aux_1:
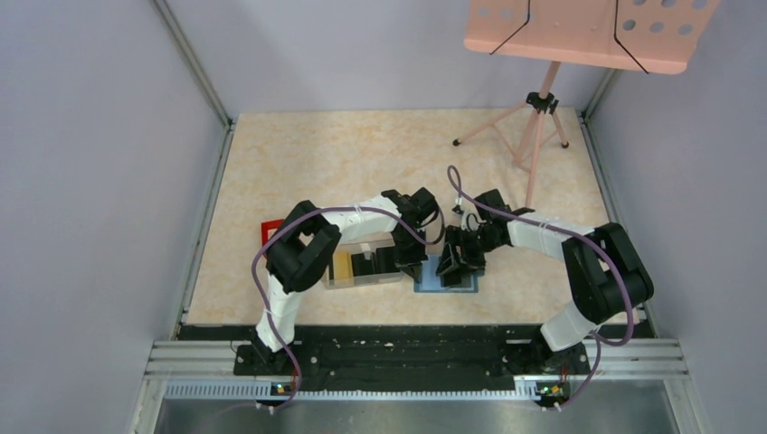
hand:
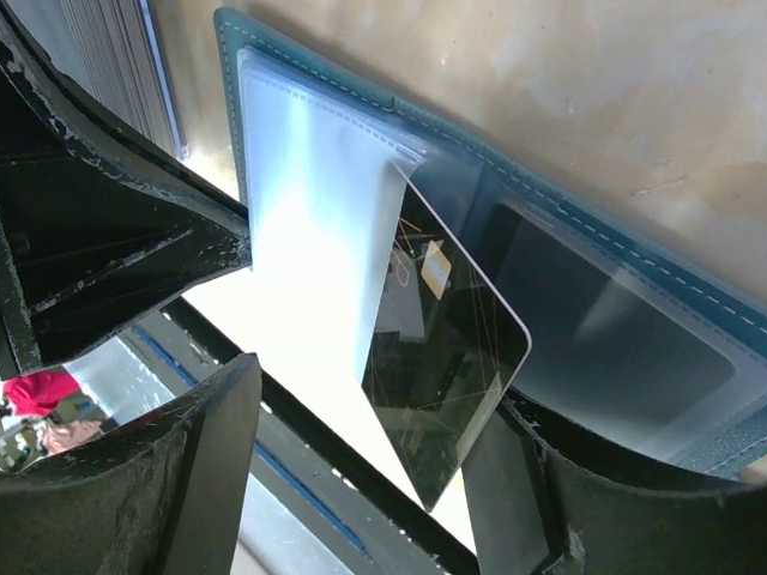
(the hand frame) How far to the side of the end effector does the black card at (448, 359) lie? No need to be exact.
Right by 1 inch

